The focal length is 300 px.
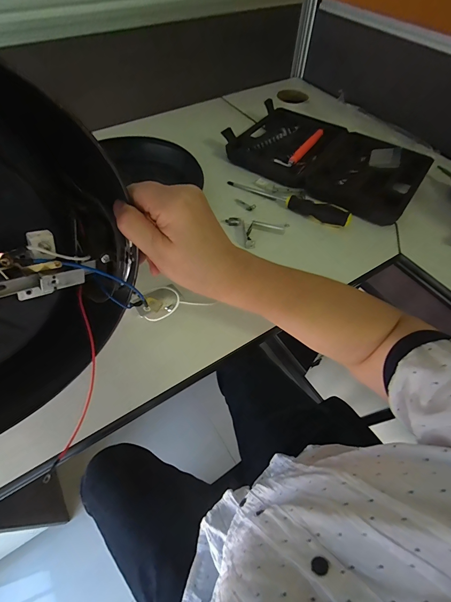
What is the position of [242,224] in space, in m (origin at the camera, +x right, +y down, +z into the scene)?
(0.027, -0.122, 0.479)

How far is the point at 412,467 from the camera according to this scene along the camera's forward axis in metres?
0.227

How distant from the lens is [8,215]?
0.187m

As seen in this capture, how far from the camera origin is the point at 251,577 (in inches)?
8.39

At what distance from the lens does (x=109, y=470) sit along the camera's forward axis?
54.5 centimetres

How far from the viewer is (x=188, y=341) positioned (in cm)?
38.7

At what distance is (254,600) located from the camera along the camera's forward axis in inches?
7.78

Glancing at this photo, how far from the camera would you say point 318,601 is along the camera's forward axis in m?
0.188

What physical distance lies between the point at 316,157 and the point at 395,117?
0.781ft

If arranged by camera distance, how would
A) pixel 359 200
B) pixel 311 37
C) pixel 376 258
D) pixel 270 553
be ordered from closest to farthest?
pixel 270 553 → pixel 376 258 → pixel 359 200 → pixel 311 37

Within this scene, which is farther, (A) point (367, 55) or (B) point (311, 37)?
(B) point (311, 37)

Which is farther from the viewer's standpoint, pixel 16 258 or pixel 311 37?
pixel 311 37

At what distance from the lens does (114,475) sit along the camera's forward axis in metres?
0.540

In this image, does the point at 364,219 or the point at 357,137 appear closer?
the point at 364,219

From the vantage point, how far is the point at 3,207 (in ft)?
0.602

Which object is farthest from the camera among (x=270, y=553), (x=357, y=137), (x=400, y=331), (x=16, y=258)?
(x=357, y=137)

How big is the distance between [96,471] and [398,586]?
20.27 inches

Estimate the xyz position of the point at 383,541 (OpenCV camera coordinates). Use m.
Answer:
(0.099, 0.151, 0.187)

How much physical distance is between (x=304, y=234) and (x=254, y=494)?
0.363 m

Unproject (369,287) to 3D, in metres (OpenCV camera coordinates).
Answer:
(0.283, -0.027, 0.587)

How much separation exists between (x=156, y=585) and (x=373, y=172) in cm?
74.3

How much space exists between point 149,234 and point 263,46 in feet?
2.977

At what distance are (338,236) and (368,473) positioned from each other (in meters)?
0.337
